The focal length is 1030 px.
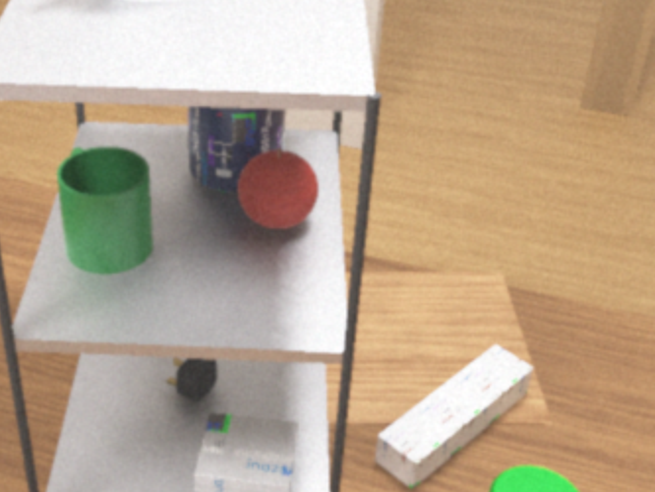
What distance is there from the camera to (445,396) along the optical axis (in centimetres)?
103.2

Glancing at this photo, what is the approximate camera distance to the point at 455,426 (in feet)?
3.286

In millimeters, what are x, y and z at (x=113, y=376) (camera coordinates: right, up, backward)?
(-221, -135, -1054)

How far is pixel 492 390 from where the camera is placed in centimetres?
104.3

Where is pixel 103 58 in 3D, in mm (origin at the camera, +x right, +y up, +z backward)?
(-148, 124, -672)

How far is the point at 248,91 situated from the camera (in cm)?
64.8

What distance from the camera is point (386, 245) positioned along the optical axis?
2318 millimetres

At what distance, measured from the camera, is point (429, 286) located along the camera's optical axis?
48.23 inches

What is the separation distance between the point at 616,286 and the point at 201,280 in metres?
1.582

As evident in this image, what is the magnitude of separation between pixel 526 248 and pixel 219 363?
54.23 inches

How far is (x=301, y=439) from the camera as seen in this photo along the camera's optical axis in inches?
39.60

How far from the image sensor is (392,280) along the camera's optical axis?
1229 millimetres

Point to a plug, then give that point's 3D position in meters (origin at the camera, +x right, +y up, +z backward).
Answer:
(193, 376), at (-0.132, -0.129, -1.012)
